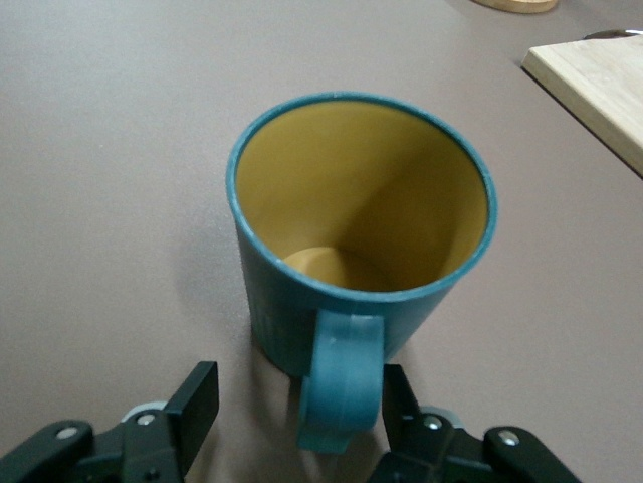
Tell me how far the end effector's fingertips are from the teal cup. A rough figure will do. Reply in plain English.
Estimated at 3 inches.
